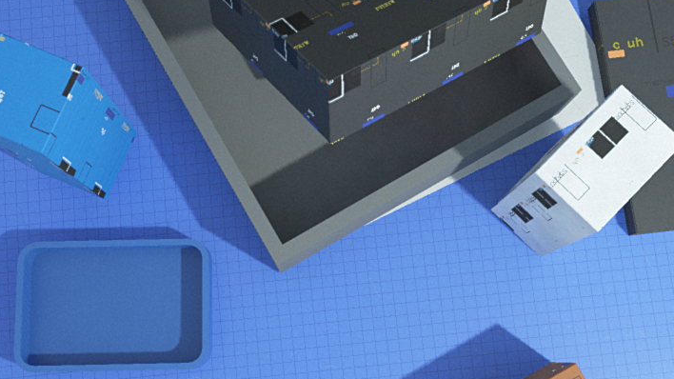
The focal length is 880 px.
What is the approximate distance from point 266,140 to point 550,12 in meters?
0.30

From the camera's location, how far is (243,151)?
0.82 metres

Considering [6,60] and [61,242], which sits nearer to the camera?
[6,60]

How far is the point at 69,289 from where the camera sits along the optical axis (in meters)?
0.79

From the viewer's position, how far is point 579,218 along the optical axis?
653 millimetres

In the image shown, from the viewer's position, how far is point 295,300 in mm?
798

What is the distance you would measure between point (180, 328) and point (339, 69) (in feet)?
1.02

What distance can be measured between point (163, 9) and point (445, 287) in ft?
1.23

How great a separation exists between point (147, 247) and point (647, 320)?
0.46m

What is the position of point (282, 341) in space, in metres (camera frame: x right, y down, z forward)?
(-0.049, 0.137, 0.791)

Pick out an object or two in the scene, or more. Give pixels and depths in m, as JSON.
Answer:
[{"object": "tray", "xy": [113, 306], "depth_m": 0.791}, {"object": "box", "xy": [372, 26], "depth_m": 0.632}]

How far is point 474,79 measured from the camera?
2.738 ft

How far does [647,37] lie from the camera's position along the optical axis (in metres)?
0.83

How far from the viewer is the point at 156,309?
0.79 metres

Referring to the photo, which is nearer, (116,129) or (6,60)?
(6,60)

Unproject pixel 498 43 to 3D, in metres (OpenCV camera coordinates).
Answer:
(0.126, -0.114, 0.691)

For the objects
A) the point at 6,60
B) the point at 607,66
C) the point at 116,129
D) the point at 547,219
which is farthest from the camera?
the point at 607,66

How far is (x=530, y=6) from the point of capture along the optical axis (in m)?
0.69
